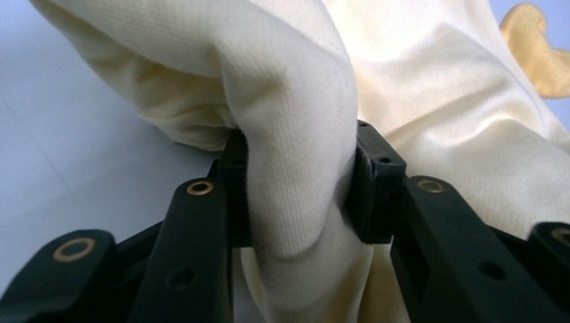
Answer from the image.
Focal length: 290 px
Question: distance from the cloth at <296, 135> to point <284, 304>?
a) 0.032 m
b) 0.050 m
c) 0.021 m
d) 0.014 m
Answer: b

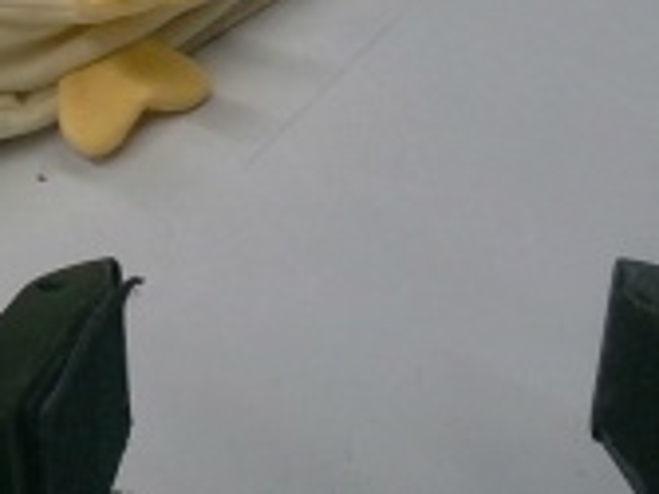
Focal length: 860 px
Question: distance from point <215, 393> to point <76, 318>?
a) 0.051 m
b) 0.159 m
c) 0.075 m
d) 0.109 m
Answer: d

